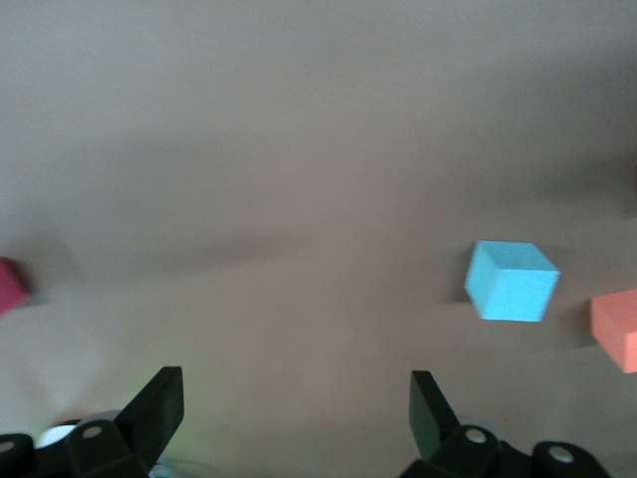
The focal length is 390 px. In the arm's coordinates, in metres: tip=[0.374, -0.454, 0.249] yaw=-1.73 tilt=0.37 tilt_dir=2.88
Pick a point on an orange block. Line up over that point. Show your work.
Orange block: at (617, 330)
Where the gripper would land: (320, 192)
Offset right in the image ≈ 0.313 m
Offset up in the image ≈ -0.137 m
Image right, in the arm's axes = (cos(yaw), sin(yaw)) = (cos(-1.73), sin(-1.73)) = (-0.159, -0.987)
Image up, in the arm's axes = (-sin(yaw), cos(yaw)) = (0.987, -0.159)
Move = offset right * image right + offset up * image up = 0.313 * (-0.159, -0.987) + (-0.137) * (0.987, -0.159) = (-0.185, -0.287) m
Goal = tip + move = (0.374, -0.454) + (-0.185, -0.287) = (0.189, -0.741) m
Length of the move = sqrt((-0.185)^2 + (-0.287)^2) = 0.341 m
Already lined up (within 0.02 m)? 0.341 >= 0.02, so no
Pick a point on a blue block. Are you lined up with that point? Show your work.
Blue block: at (510, 282)
Where the gripper would land: (320, 192)
Offset right in the image ≈ 0.181 m
Offset up in the image ≈ -0.069 m
Image right, in the arm's axes = (cos(yaw), sin(yaw)) = (cos(-1.73), sin(-1.73)) = (-0.159, -0.987)
Image up, in the arm's axes = (-sin(yaw), cos(yaw)) = (0.987, -0.159)
Move = offset right * image right + offset up * image up = 0.181 * (-0.159, -0.987) + (-0.069) * (0.987, -0.159) = (-0.097, -0.168) m
Goal = tip + move = (0.374, -0.454) + (-0.097, -0.168) = (0.277, -0.622) m
Length of the move = sqrt((-0.097)^2 + (-0.168)^2) = 0.194 m
Lined up (within 0.02 m)? 0.194 >= 0.02, so no
